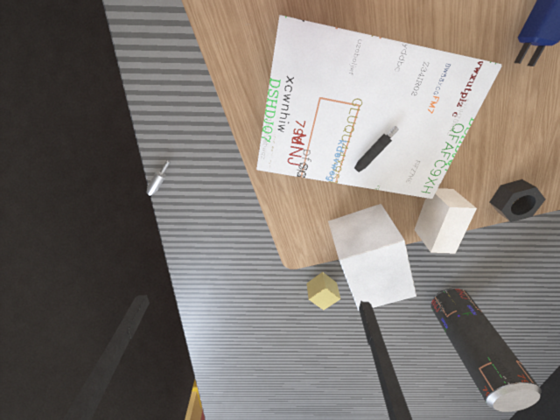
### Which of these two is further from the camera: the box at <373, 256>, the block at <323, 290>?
The block.

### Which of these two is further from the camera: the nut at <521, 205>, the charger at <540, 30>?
The nut.

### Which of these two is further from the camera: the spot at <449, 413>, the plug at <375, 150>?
The spot at <449, 413>.

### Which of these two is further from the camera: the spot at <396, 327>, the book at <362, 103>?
The spot at <396, 327>.

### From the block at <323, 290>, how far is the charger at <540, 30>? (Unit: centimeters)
31.4 cm.

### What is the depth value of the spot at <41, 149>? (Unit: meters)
0.505 m.

